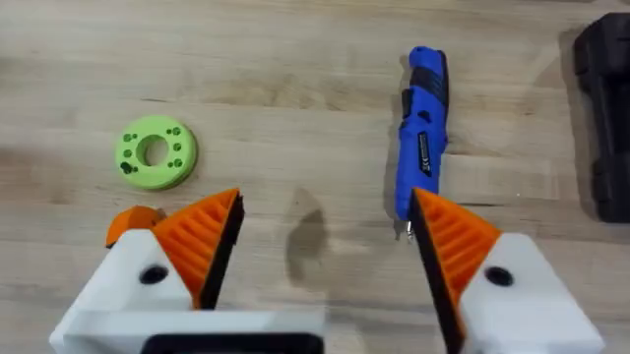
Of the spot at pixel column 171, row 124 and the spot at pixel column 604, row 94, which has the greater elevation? The one that's higher is the spot at pixel column 604, row 94.
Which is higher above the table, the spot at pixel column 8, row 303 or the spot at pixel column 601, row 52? The one that's higher is the spot at pixel column 601, row 52.
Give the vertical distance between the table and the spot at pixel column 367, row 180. Measured up from the table, the spot at pixel column 367, row 180 is at 0.0 centimeters.
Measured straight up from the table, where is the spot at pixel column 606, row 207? Relative to the table, the height of the spot at pixel column 606, row 207 is 2.1 centimeters.
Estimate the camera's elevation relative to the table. The lens's height over the table is 42.0 centimeters.
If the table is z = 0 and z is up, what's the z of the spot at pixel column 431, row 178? Relative to the table, the height of the spot at pixel column 431, row 178 is 4.2 centimeters.
